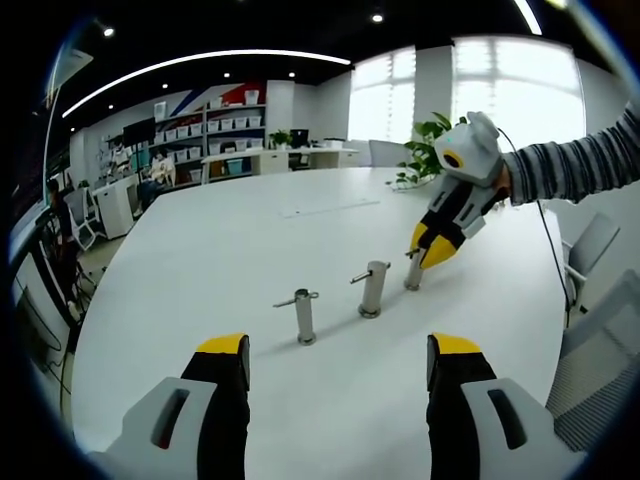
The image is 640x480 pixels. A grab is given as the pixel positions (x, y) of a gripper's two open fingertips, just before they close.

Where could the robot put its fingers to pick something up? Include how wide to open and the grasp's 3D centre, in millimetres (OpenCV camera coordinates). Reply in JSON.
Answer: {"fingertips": [[259, 327], [332, 307]], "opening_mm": 71, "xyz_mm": [-33, 65, 183]}

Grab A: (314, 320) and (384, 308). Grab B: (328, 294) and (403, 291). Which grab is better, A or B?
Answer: B

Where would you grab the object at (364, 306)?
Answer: [[337, 295], [399, 288]]

